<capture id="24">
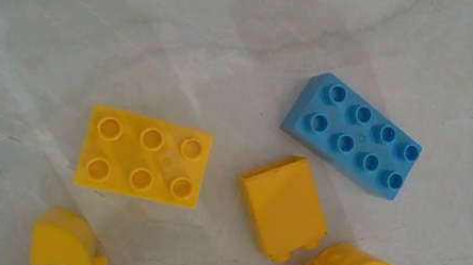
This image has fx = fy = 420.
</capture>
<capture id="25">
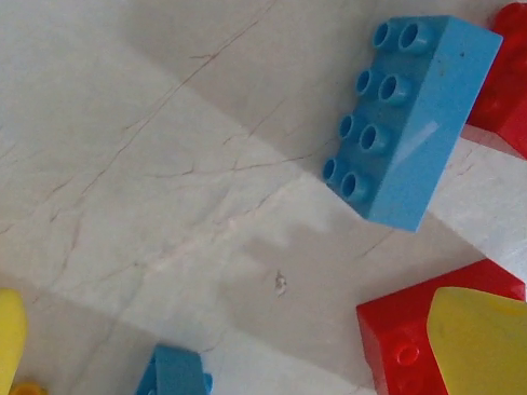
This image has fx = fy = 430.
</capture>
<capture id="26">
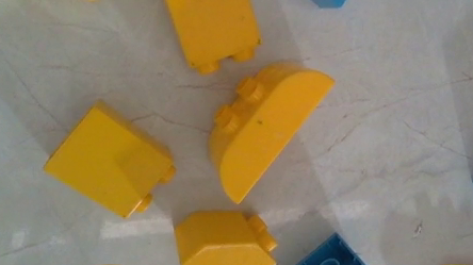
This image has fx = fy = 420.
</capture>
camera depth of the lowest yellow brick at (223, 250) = 172mm
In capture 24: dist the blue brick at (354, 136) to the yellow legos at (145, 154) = 94mm
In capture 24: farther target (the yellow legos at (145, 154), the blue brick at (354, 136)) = the blue brick
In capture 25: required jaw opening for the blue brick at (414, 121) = 34mm
